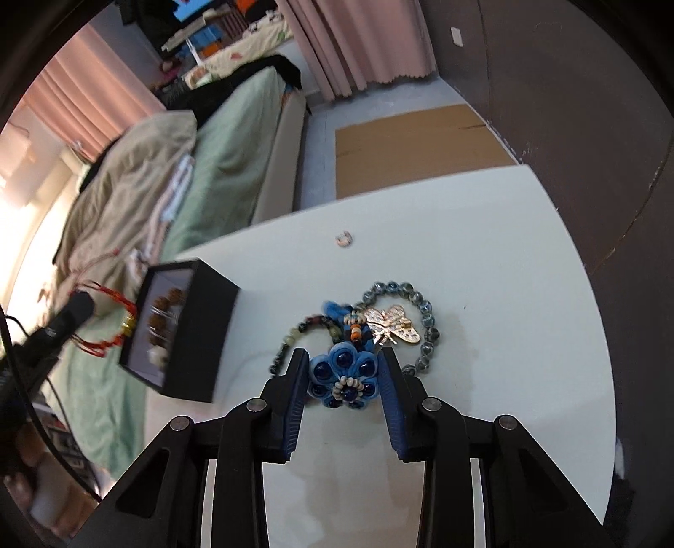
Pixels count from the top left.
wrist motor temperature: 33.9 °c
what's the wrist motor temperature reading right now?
the wrist motor temperature reads 33.9 °c.
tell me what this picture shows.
a black two-fingered gripper is at a blue beaded flower on a white table with beaded bracelets and a black box, and there's a bed in the background.
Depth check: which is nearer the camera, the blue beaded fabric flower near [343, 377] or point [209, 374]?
the blue beaded fabric flower near [343, 377]
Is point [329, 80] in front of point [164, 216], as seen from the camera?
no
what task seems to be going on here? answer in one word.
grasping
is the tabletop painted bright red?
no, the tabletop is white.
